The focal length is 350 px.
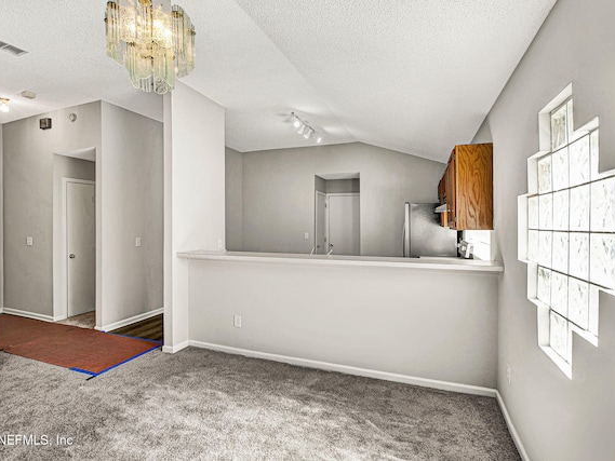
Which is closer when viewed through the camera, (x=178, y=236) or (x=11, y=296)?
(x=178, y=236)

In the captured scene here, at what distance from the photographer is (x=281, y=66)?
319 centimetres

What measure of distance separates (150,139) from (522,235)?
15.2 ft

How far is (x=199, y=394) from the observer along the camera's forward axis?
2.65 meters

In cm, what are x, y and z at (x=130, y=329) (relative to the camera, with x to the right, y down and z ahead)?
(-217, 122, 428)

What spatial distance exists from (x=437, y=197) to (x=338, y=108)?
2.72m

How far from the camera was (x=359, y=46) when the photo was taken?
219cm

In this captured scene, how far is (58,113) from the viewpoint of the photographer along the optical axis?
4530 millimetres

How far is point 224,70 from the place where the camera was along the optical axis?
329 cm

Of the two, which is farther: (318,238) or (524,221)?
(318,238)

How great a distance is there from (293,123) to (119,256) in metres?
2.87

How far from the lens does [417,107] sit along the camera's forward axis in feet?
10.0

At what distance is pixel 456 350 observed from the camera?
275 centimetres

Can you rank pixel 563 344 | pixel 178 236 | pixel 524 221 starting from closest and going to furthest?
pixel 563 344 < pixel 524 221 < pixel 178 236

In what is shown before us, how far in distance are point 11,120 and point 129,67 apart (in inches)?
174

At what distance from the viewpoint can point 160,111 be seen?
179 inches

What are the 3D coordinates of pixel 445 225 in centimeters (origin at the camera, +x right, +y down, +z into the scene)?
(152, -6, 394)

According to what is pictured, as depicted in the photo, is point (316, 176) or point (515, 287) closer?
point (515, 287)

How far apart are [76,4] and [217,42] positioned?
949 millimetres

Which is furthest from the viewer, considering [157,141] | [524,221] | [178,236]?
[157,141]

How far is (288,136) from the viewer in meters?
5.72

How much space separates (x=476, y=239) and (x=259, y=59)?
2864 millimetres

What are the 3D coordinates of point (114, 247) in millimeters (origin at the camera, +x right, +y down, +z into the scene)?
(-2397, 214, 4319)
